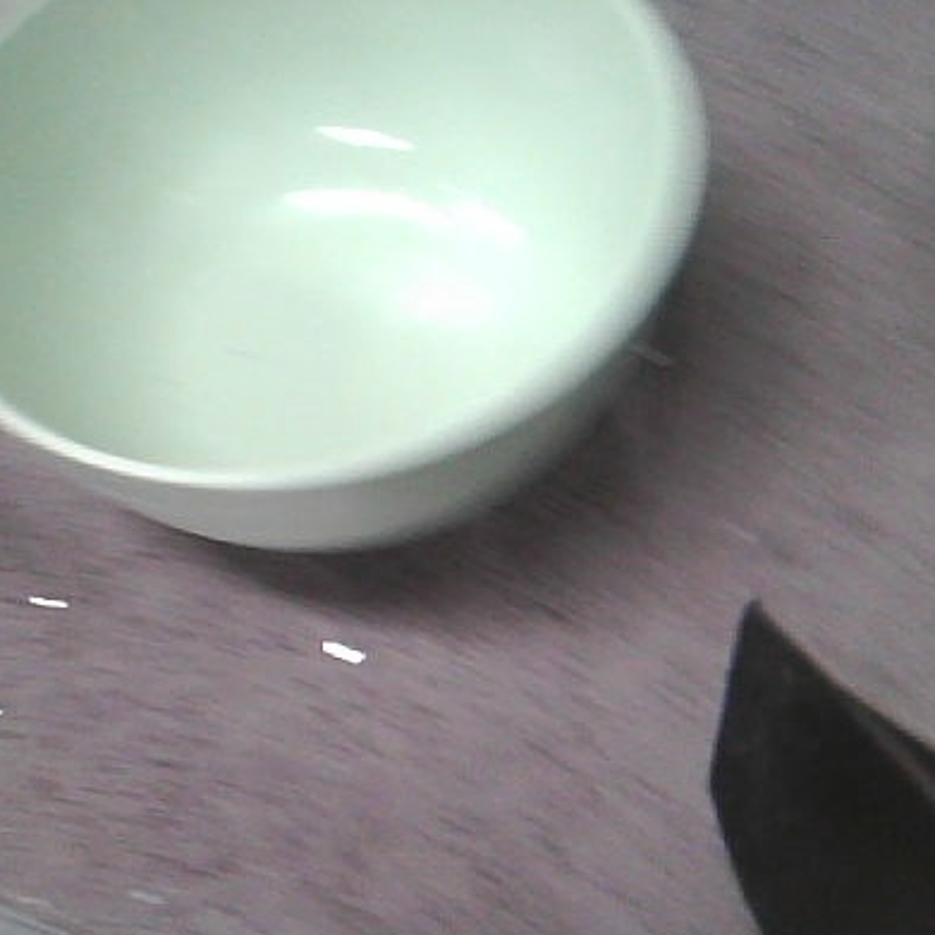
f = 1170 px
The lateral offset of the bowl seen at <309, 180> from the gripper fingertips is 0.7 cm to the left.
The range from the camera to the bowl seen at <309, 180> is 38.5 cm.
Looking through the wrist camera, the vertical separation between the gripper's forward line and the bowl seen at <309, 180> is 1.1 cm up.
